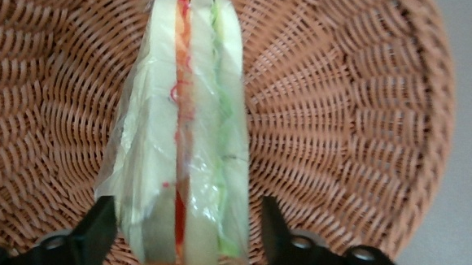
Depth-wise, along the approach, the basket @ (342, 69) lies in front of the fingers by 2.3 in.
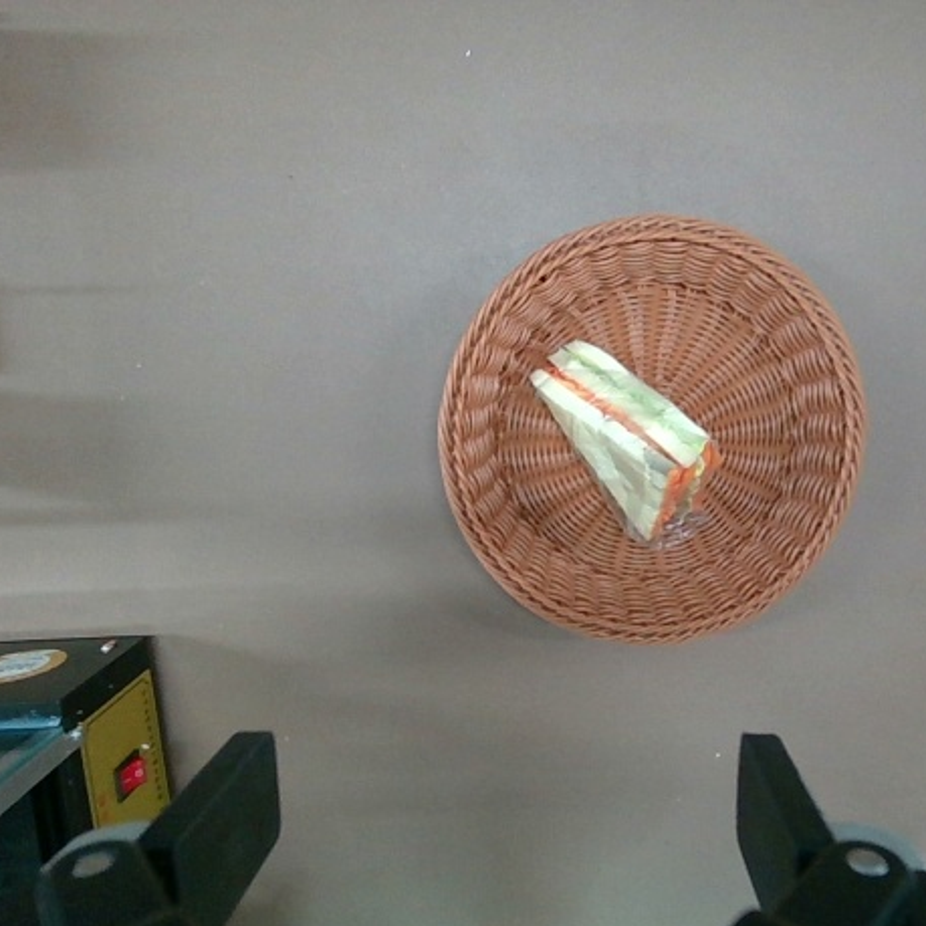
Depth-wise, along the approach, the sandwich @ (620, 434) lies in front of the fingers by 13.0 in.
